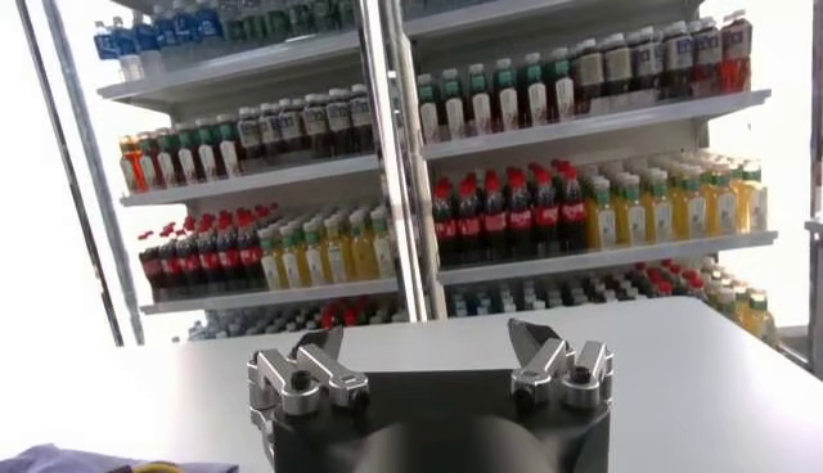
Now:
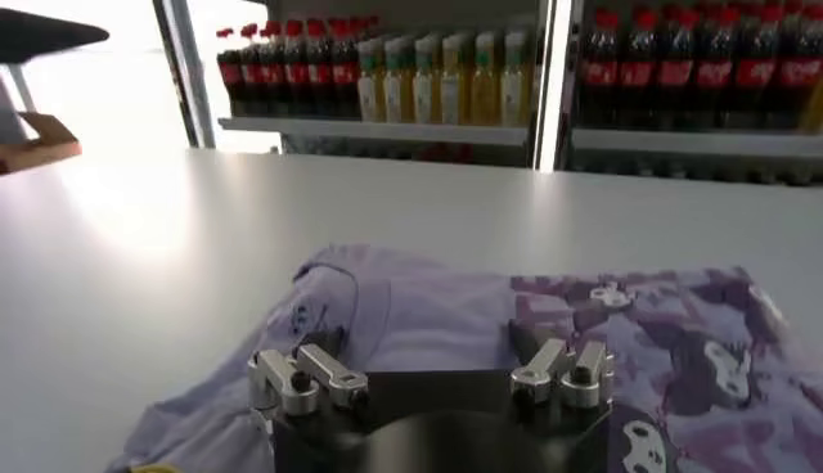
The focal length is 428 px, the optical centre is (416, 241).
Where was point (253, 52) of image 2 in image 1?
[171, 247]
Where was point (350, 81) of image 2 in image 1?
[255, 260]
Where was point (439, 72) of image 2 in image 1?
[325, 244]
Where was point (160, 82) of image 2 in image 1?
[86, 275]
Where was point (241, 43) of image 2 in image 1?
[159, 241]
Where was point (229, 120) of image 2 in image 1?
[151, 306]
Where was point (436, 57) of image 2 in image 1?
[322, 232]
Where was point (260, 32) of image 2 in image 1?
[176, 231]
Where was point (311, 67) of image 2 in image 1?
[221, 253]
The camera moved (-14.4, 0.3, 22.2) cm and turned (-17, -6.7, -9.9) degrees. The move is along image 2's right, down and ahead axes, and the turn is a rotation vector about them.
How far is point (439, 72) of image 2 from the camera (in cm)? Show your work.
In image 1: (325, 244)
Lens distortion: small
Corrected for the turn = (325, 244) rotated by (17, 6.7, 9.9) degrees = (385, 103)
Shift in x = 385 - 439 = -54 px
Pixels from centre = 385 - 416 = -31 px
Depth = (focal length * move right - pixels from centre * move ahead) / shift = (428 * (-14.4) - (-31) * 22.2) / (-54) = (-6163.2 - (-688.2)) / (-54) = -5475 / (-54) = 101.4 cm
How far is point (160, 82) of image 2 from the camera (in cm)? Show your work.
In image 1: (86, 275)
Lens distortion: small
Corrected for the turn = (86, 275) rotated by (17, 6.7, 9.9) degrees = (159, 98)
Shift in y = 98 - 82 = 16 px
Pixels from centre = 98 - 241 = -143 px
Depth = (focal length * move down - pixels from centre * move ahead) / shift = (428 * 0.3 - (-143) * 22.2) / 16 = (128.4 - (-3174.6)) / 16 = 3303 / 16 = 206.4 cm
